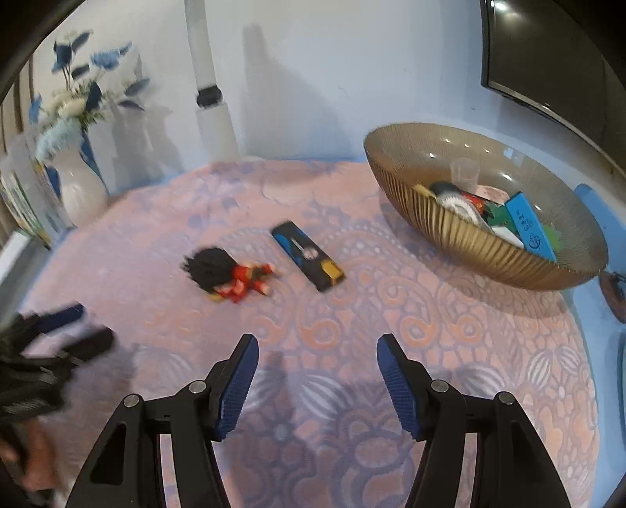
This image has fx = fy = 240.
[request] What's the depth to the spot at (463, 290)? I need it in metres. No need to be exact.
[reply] 0.16 metres.
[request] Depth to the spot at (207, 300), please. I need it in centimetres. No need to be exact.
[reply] 17 centimetres.
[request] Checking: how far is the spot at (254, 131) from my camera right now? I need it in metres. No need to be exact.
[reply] 0.34 metres.
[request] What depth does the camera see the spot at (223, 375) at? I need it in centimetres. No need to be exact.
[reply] 8 centimetres.
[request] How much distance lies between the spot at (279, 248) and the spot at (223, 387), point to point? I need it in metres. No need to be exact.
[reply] 0.14 metres.
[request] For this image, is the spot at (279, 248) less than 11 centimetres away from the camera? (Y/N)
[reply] N.
